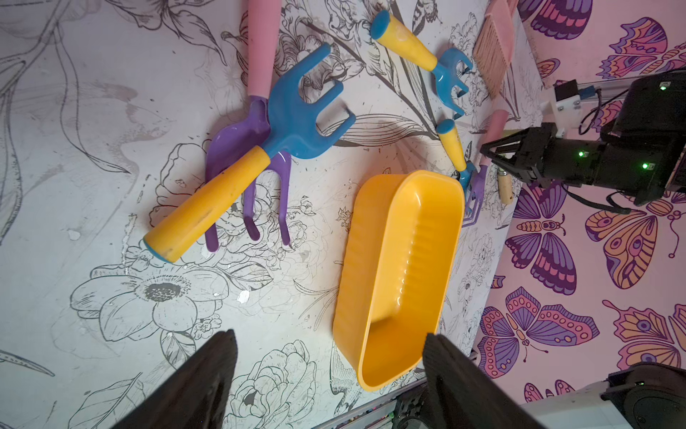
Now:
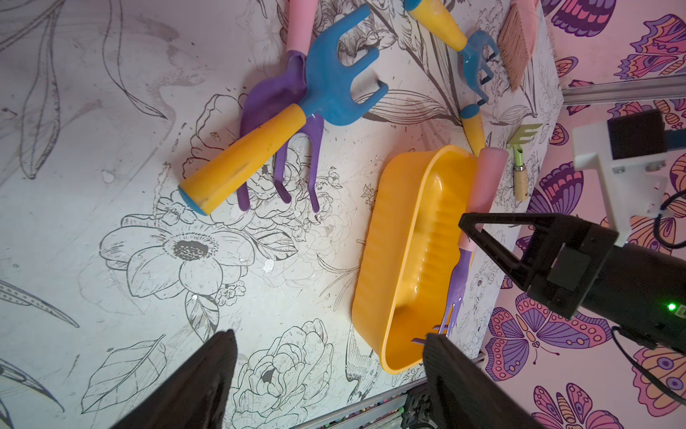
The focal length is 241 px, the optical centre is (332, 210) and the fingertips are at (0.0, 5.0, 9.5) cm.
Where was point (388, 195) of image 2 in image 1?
[361, 219]
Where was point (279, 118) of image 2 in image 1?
[242, 161]
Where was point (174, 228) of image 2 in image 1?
[145, 273]
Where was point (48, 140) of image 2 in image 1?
[11, 208]
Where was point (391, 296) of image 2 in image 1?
[365, 316]
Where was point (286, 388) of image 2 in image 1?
[269, 408]
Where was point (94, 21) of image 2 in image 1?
[50, 93]
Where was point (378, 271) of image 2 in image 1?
[354, 292]
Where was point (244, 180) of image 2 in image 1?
[211, 223]
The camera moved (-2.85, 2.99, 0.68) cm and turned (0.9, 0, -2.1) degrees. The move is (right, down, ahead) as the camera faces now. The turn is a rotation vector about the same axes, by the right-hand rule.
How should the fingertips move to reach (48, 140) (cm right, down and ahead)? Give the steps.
Match in image 1: (11, 208)
Lens distortion: small
Without the rotation = (11, 208) rotated by (-0.9, 0, 2.1) degrees = (11, 200)
Parallax in y = 200 - 140 = 60 px
Pixels from centre = 200 - 210 = -10 px
Depth = (focal length * move down - pixels from centre * move ahead) / parallax = (241 * 2.99 - (-10) * 0.68) / 60 = (720.59 - (-6.8)) / 60 = 727.39 / 60 = 12.1 cm
Right of the camera ~ -14.3 cm
Down from the camera ~ -3.3 cm
Offset = (right, down, depth) - fingertips = (-14.3, -3.3, 12.1) - (0.0, 5.0, 9.5) = (-14.3, -8.3, 2.6) cm
Between the fingers? no
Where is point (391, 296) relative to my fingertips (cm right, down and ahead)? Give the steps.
Match in image 1: (365, 316)
Lens distortion: small
Without the rotation = (365, 316) rotated by (-0.9, 0, 2.1) degrees = (361, 322)
Parallax in x = 361 - 391 = -30 px
Pixels from centre = 361 - 332 = 29 px
Depth = (focal length * move right - pixels from centre * move ahead) / parallax = (241 * (-2.85) - 29 * 0.68) / (-30) = (-686.85 - 19.72) / (-30) = -706.57 / (-30) = 23.6 cm
Right of the camera ~ 5.8 cm
Down from the camera ~ 7.9 cm
Offset = (right, down, depth) - fingertips = (5.8, 7.9, 23.6) - (0.0, 5.0, 9.5) = (5.8, 2.9, 14.1) cm
Between the fingers? no
